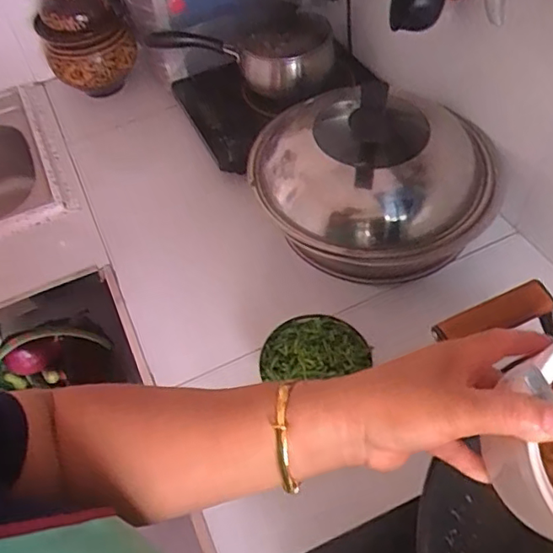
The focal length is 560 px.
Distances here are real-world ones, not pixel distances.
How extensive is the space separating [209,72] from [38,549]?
3.258ft

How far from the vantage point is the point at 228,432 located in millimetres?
316

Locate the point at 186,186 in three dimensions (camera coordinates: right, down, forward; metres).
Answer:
(-0.218, -0.217, 1.333)

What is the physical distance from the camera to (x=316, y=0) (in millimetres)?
1117

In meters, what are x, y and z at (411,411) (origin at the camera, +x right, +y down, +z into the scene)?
(0.070, 0.070, 0.293)

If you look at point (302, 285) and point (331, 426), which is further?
point (302, 285)

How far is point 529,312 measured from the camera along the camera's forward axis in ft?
1.414

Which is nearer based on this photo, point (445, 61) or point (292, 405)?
point (292, 405)

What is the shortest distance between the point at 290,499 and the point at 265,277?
3.339 feet

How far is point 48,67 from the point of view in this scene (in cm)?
119.4

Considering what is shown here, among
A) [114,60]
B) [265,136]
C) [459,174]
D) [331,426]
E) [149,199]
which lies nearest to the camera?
[331,426]

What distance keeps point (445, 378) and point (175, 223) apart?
4.106 ft

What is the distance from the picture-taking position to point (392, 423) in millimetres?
295

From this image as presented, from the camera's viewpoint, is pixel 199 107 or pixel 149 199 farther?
pixel 149 199

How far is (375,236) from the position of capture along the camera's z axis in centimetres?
76.5

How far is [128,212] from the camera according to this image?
4.953ft

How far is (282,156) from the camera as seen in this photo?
2.793 ft

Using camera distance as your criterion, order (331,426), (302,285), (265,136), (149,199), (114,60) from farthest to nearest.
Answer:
(302,285)
(149,199)
(114,60)
(265,136)
(331,426)

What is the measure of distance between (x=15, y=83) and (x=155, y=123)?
0.453 metres

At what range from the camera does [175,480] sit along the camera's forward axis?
32.0 cm

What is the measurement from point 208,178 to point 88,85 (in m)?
0.326

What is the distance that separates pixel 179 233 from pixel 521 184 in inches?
36.76

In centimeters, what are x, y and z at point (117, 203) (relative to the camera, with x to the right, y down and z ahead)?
(-43.4, -19.9, 149.8)
